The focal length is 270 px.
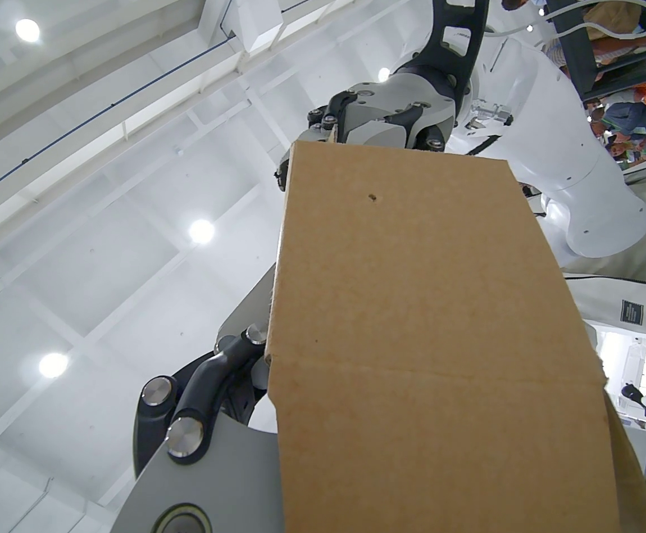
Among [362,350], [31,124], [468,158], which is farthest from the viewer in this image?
[31,124]

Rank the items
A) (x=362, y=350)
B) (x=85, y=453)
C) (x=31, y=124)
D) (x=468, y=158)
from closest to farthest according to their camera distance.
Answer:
(x=362, y=350) → (x=468, y=158) → (x=31, y=124) → (x=85, y=453)

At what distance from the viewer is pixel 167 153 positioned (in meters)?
3.10

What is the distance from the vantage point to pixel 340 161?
86mm

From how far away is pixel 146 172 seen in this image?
3.02 m

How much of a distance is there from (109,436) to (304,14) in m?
5.97

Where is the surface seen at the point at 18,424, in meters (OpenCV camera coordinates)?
(-3.648, 1.929, 2.719)

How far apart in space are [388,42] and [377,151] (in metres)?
5.40

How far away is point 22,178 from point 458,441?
368.6 cm

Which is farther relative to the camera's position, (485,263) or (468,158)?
(468,158)

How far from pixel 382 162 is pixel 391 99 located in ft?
0.35

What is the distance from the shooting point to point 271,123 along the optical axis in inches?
139.71

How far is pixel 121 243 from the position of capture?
9.899 feet

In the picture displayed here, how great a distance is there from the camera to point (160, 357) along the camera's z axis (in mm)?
3387

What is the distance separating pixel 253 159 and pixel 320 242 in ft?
12.83

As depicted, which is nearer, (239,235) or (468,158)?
(468,158)

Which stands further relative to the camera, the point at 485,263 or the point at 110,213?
the point at 110,213

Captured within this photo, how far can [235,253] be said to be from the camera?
11.927 ft

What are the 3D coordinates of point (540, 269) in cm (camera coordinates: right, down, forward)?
(5.4, 0.1, 6.9)

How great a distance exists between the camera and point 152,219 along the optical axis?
311.9cm

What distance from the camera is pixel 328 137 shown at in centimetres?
15.5

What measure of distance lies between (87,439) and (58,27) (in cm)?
462.4

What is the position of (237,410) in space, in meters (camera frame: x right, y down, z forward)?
(-0.025, 0.041, 0.076)
